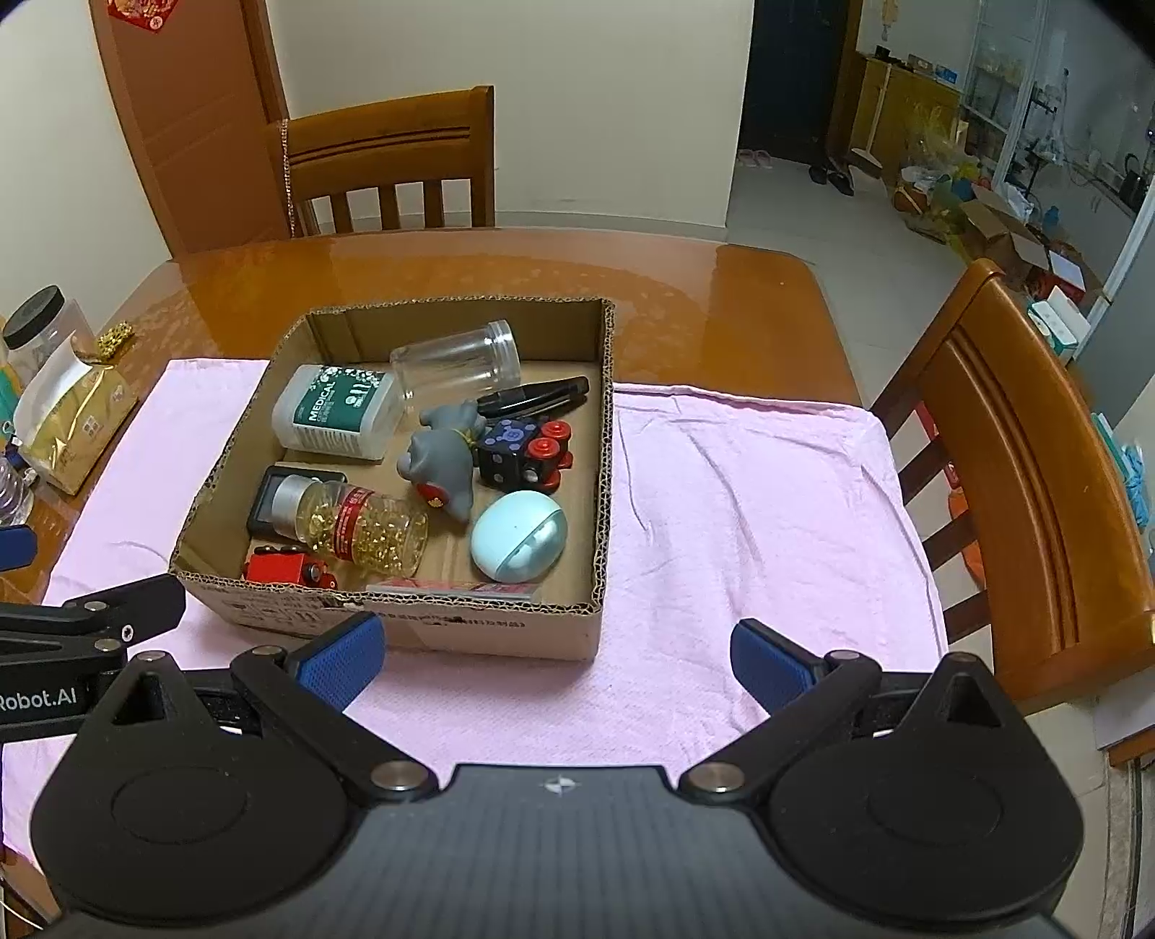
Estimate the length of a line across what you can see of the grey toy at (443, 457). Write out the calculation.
Actual size ≈ 4.1 cm
Endpoints: (407, 451), (473, 462)
Size in pixels = √((473 − 407)² + (462 − 451)²) = 67 px
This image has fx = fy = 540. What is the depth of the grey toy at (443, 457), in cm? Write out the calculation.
Distance from the camera = focal length × actual size ÷ size in pixels = 540 × 4.1 ÷ 67 = 33.0 cm
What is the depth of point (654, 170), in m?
1.781
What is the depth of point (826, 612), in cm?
31.2
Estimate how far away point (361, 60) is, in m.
1.415
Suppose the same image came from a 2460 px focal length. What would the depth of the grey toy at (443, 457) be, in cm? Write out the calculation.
Distance from the camera = focal length × actual size ÷ size in pixels = 2460 × 4.1 ÷ 67 = 150.5 cm
